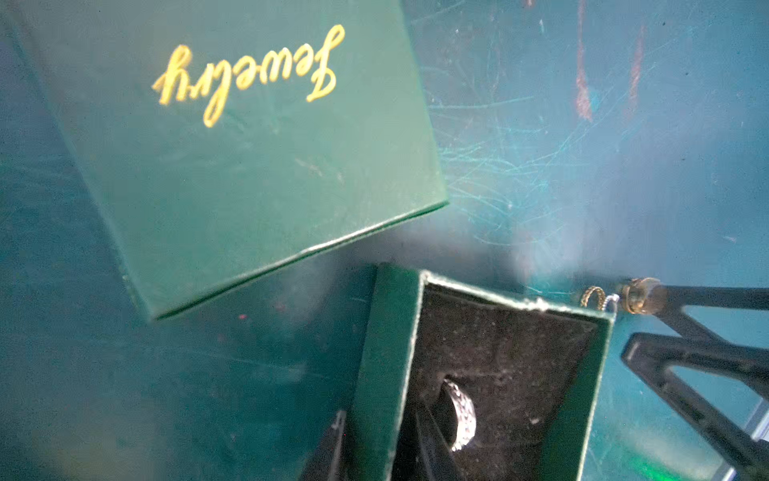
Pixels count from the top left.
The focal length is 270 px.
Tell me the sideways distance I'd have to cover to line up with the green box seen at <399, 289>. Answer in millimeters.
right by 5 mm
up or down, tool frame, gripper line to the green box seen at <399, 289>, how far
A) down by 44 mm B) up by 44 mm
B) up by 44 mm
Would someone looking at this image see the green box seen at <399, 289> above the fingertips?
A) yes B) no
A) yes
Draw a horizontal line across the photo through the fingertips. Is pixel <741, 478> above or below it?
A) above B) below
B) below
